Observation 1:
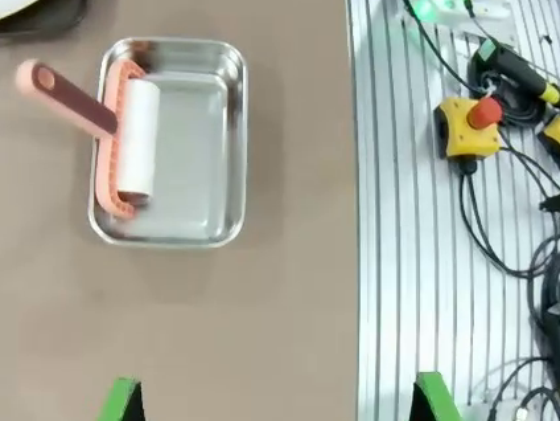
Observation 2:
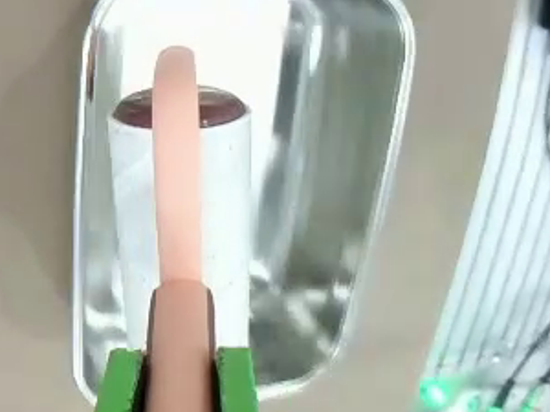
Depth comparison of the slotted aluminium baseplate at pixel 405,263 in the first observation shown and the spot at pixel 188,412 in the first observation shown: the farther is the slotted aluminium baseplate at pixel 405,263 in the first observation shown.
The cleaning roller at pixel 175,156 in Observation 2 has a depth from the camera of 16.1 centimetres.
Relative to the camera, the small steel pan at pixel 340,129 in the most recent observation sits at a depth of 29.2 centimetres.
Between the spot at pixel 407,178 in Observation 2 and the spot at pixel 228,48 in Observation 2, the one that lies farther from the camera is the spot at pixel 407,178 in Observation 2.
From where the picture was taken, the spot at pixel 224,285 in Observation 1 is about 43.2 centimetres away.
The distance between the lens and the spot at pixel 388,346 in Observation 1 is 60.8 centimetres.
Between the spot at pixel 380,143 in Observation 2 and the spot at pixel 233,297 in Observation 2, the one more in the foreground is the spot at pixel 233,297 in Observation 2.
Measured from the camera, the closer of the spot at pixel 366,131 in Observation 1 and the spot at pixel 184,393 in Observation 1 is the spot at pixel 184,393 in Observation 1.
